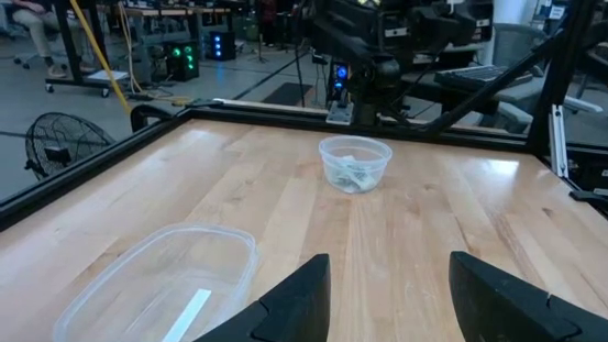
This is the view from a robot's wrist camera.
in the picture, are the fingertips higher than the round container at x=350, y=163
no
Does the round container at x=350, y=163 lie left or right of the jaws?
left
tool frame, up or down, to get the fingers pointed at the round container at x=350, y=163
down
